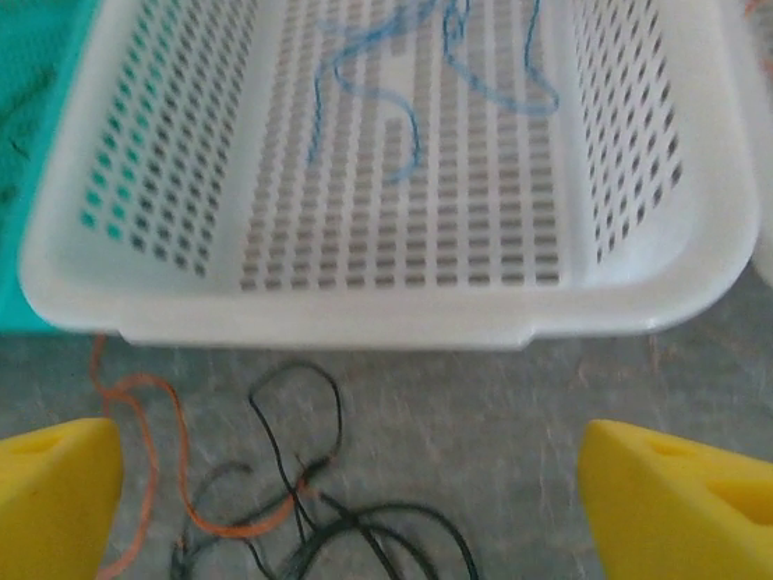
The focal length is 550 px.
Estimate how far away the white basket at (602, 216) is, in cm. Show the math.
Actual size ≈ 26.6 cm
Edge pixels: (60, 128), (743, 128)
Apparent size = 743 − 60 = 683 px
Depth = focal length × actual size ÷ apparent size = 550 × 26.6 ÷ 683 = 21.4 cm
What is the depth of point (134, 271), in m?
0.261
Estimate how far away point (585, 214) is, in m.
0.255
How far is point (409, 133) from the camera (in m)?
0.311
